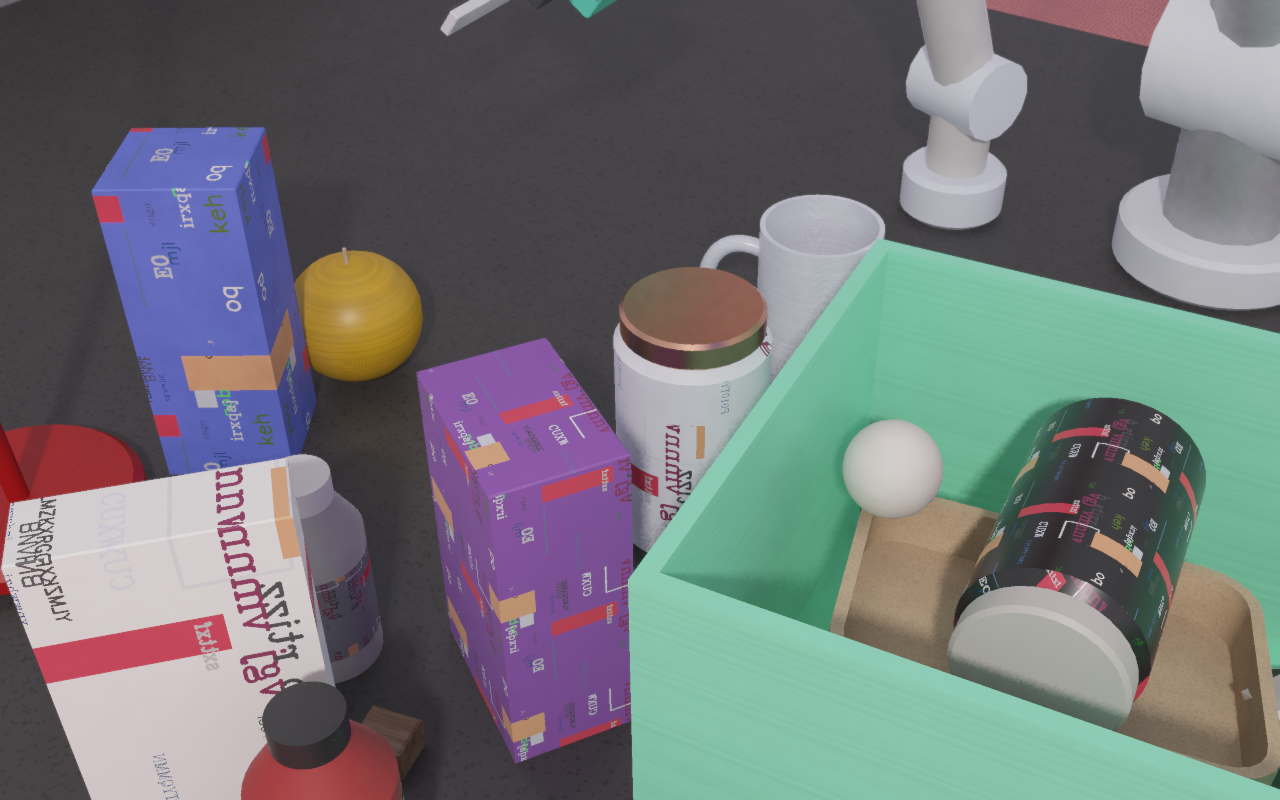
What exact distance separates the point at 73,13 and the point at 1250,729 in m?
1.226

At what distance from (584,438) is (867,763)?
0.172 meters

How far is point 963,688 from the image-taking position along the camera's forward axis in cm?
46.3

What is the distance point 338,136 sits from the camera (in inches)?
45.33

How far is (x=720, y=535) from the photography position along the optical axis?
0.561 meters

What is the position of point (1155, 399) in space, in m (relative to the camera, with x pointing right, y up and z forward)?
(0.237, 0.000, 0.657)

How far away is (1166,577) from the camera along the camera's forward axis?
1.794 feet

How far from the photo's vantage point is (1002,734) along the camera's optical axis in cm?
46.0

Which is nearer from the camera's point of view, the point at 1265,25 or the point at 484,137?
the point at 1265,25

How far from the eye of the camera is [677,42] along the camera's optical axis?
1.291m

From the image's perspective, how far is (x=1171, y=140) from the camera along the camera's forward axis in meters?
1.129

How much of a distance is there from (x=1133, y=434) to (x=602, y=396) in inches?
14.30

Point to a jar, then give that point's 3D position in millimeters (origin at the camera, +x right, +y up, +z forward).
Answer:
(1083,562), at (163, -60, 525)

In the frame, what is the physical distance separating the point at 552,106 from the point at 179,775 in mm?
738

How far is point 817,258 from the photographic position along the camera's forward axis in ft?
2.643

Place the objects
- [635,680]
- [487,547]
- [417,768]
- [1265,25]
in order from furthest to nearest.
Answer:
[1265,25] > [417,768] > [487,547] > [635,680]

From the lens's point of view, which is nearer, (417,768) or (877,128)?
(417,768)

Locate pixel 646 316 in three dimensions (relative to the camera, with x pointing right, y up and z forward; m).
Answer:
(0.003, 0.040, 0.688)
